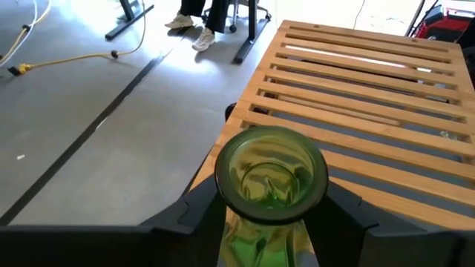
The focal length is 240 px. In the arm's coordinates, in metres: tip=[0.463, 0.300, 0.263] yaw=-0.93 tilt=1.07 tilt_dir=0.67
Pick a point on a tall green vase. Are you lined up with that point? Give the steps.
Tall green vase: pixel (271, 173)
Going straight down, the gripper lands at: (261, 177)
Offset right in the picture ≈ 0.003 m
Offset up in the picture ≈ -0.006 m
Picture right, in the arm's axes = (cos(yaw), sin(yaw)) = (cos(-0.93), sin(-0.93)) = (0.598, -0.802)
Picture up, in the arm's axes = (-sin(yaw), cos(yaw)) = (0.802, 0.598)
Move = offset right × picture right + offset up × picture up = 0.003 × (0.598, -0.802) + (-0.006) × (0.802, 0.598) = (-0.003, -0.006) m
New position = tip + move = (0.463, 0.300) + (-0.003, -0.006) = (0.460, 0.294) m
Length of the move = √((-0.003)² + (-0.006)²) = 0.007 m
Lined up (within 0.02 m)? 0.007 < 0.02, so yes
